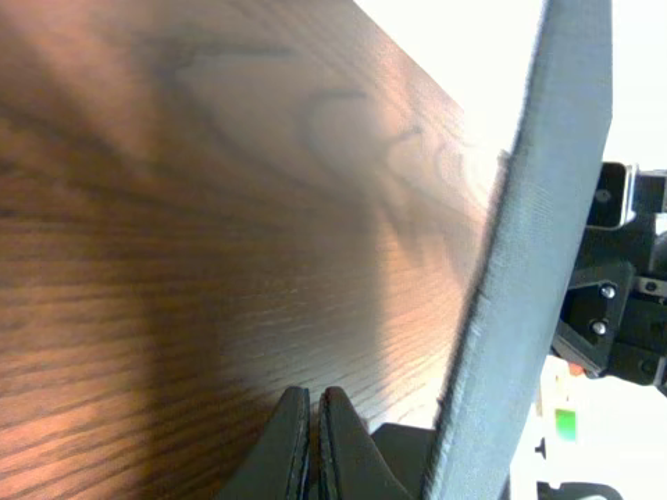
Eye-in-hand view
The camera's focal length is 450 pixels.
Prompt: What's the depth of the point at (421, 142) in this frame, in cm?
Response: 41.6 cm

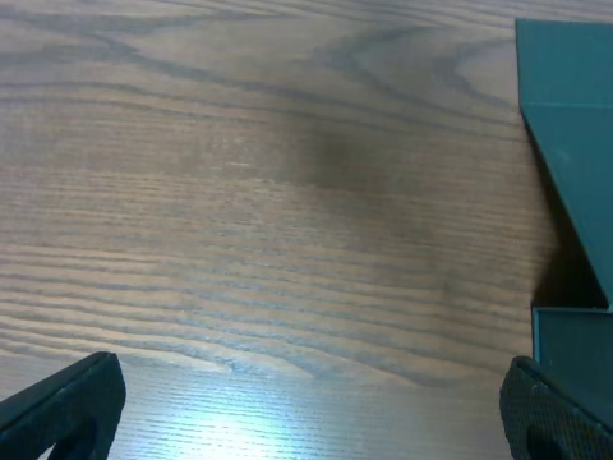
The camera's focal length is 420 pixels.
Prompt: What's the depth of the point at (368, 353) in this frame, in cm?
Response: 30.1 cm

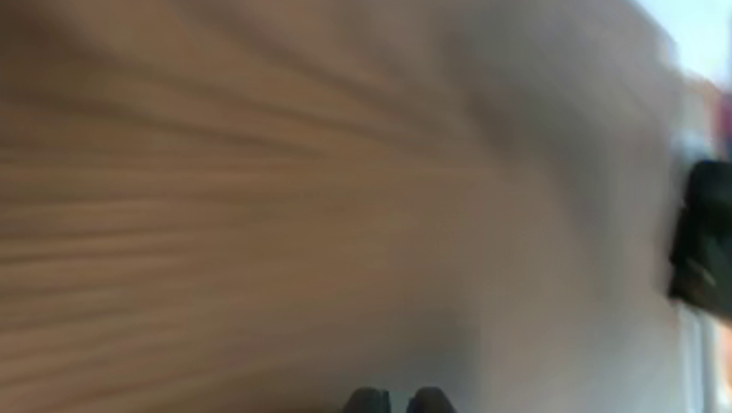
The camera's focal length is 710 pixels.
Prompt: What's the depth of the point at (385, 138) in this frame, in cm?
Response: 28.3 cm

